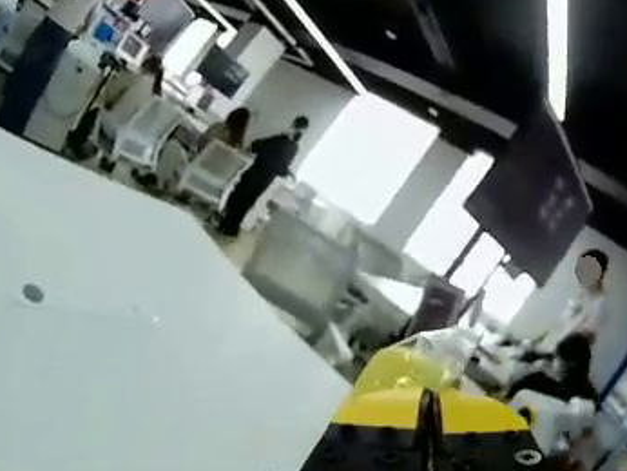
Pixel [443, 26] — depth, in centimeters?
~306.7 cm

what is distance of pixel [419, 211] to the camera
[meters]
~5.037 m

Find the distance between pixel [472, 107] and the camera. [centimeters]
~404.9 cm

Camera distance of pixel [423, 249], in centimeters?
~489.4 cm

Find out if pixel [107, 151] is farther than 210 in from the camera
No

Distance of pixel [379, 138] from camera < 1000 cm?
Yes

